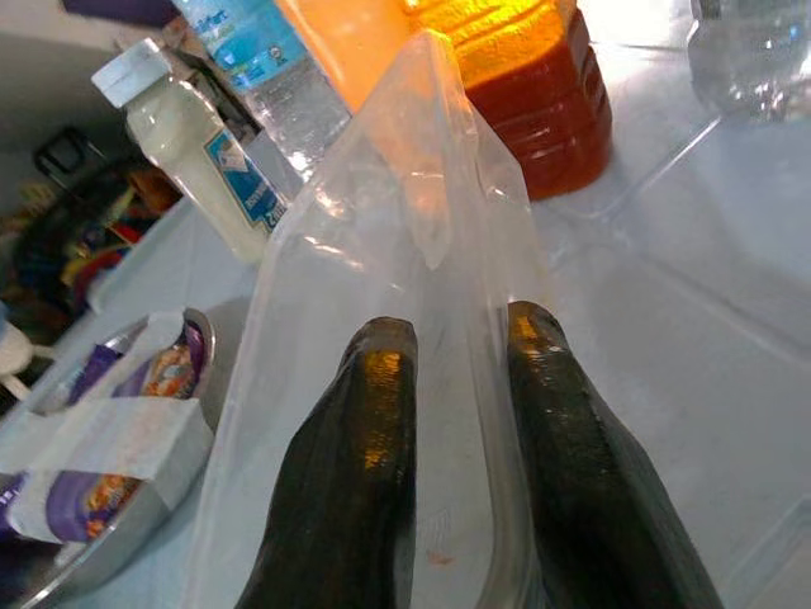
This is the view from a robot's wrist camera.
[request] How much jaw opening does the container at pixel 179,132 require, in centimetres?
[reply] 4.2 cm
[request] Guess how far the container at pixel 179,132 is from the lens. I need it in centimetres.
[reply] 28.2 cm
